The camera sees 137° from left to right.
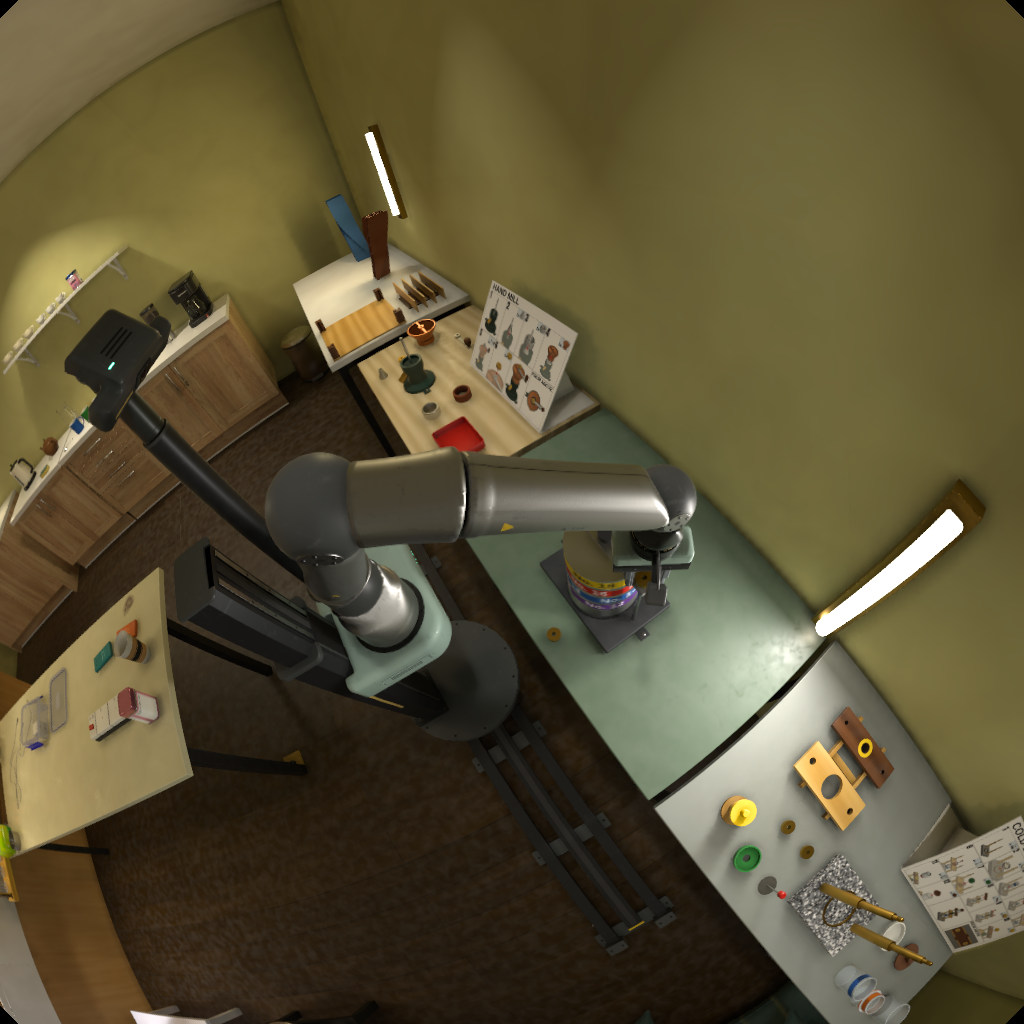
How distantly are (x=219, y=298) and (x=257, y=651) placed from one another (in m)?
2.863

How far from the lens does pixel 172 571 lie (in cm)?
212.8

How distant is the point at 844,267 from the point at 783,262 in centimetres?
9.9

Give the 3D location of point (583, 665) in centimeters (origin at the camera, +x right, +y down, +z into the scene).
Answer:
(14.4, 30.9, 81.8)

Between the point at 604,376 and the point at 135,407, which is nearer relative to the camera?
the point at 135,407

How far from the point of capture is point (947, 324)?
0.891 feet

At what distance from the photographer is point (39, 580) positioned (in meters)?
1.928

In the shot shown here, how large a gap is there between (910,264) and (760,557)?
711 mm

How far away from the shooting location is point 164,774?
0.761 m

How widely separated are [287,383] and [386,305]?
1.730m

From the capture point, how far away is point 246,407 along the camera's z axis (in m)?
2.505

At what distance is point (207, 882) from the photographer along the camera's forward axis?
111.0 centimetres

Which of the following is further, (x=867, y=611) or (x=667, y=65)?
(x=867, y=611)

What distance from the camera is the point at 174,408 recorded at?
7.110 ft

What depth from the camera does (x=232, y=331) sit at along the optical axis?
2.098 metres

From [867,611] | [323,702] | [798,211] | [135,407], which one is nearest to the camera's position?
[798,211]

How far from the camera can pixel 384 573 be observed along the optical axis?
2.437 feet

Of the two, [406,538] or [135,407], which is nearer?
[406,538]

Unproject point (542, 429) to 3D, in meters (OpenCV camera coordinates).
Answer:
(0.084, -0.227, 1.166)

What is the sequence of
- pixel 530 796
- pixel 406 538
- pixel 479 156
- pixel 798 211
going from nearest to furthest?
pixel 406 538, pixel 798 211, pixel 479 156, pixel 530 796

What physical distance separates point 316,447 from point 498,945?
2.681m

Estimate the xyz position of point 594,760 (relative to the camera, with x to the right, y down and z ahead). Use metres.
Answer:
(0.291, 0.876, 1.319)

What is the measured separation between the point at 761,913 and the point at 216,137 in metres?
3.934
